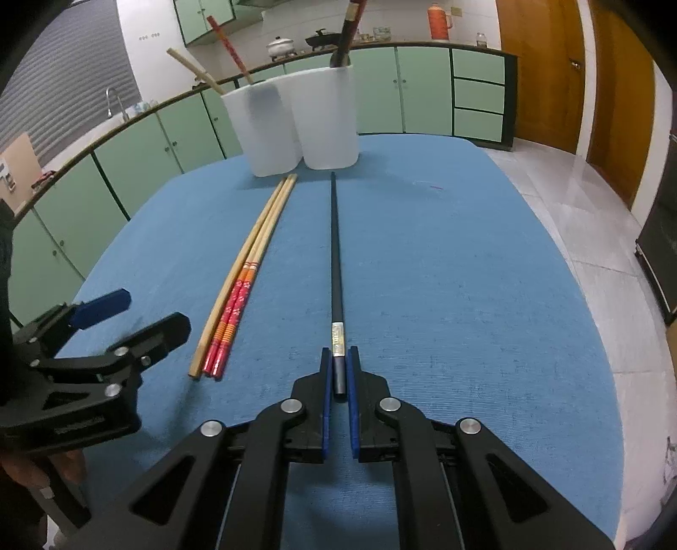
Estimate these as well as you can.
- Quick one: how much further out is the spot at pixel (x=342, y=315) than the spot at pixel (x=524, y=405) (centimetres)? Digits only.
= 5.2
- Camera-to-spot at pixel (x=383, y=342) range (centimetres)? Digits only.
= 13.4
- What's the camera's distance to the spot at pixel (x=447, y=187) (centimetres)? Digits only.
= 22.6
